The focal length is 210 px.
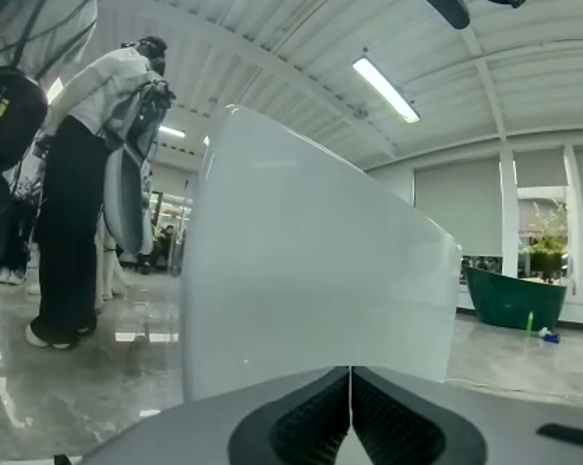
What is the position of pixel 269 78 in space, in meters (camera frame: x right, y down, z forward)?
(-0.387, -2.114, 2.692)

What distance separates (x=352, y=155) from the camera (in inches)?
163.65

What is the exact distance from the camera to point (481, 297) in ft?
5.293

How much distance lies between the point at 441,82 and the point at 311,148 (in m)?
2.985

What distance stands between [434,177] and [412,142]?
0.739m

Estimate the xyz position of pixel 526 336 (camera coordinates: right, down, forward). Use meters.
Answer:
(2.028, 0.889, 0.975)

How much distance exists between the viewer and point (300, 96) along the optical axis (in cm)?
293.8

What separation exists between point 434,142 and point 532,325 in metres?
3.029

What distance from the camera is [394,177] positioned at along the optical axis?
3639 mm

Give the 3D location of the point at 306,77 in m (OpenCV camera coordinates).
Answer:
(0.093, -2.031, 2.504)

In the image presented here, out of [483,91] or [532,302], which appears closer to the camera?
[532,302]

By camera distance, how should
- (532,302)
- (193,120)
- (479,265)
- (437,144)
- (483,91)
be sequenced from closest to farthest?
(532,302), (483,91), (479,265), (437,144), (193,120)

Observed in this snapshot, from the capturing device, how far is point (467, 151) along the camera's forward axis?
2.500 meters

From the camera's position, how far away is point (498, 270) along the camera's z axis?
6.687 feet

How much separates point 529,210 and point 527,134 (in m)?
1.169

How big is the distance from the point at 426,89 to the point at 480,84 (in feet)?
2.261

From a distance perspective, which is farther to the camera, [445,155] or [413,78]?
[445,155]

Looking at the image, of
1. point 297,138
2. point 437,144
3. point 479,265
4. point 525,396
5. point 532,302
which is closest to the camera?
point 297,138

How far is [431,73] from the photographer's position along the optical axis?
6.024 feet

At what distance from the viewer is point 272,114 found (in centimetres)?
347.2

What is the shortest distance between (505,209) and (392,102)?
2176mm

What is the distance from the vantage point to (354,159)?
4.299 metres
